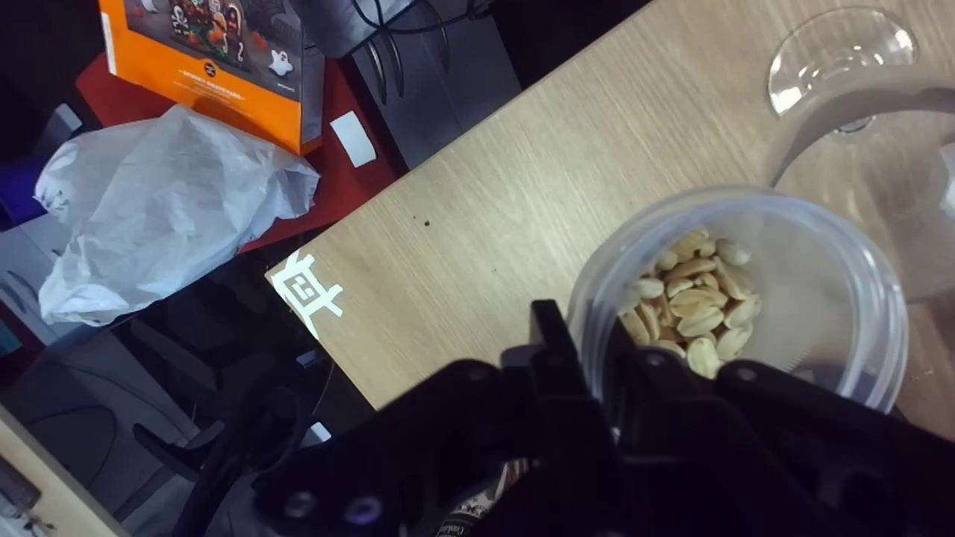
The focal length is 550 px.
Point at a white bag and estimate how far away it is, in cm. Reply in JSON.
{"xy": [167, 187], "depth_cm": 73.9}
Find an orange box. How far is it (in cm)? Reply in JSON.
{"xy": [217, 53], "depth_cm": 74.5}
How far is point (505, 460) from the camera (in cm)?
12.6
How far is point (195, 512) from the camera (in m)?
1.255
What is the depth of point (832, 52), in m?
0.350
